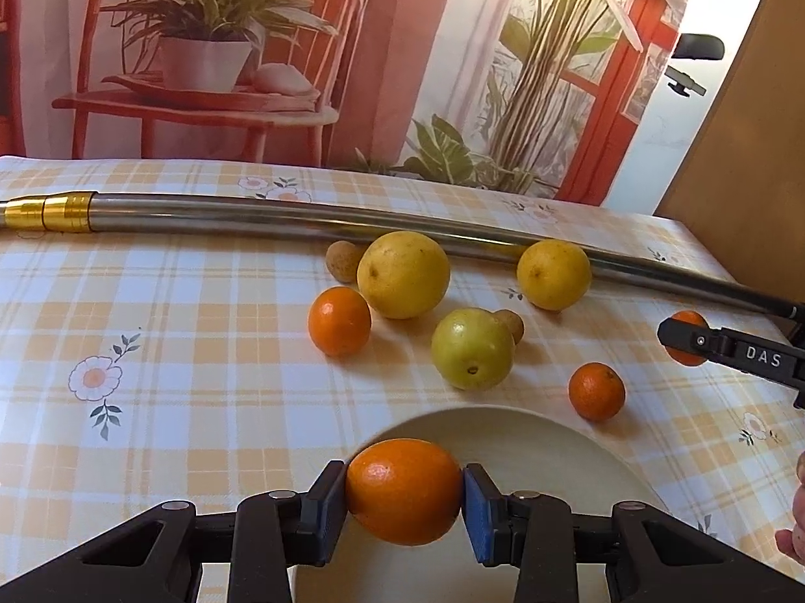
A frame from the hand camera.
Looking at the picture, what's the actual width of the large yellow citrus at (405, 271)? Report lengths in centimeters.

5.6 cm

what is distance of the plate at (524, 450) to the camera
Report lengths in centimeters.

24.9 cm

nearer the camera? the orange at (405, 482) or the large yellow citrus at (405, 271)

The orange

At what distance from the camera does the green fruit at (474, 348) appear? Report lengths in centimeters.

26.1 cm

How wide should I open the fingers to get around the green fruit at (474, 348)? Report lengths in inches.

1.8 in

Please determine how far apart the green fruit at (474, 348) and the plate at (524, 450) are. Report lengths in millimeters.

61 mm

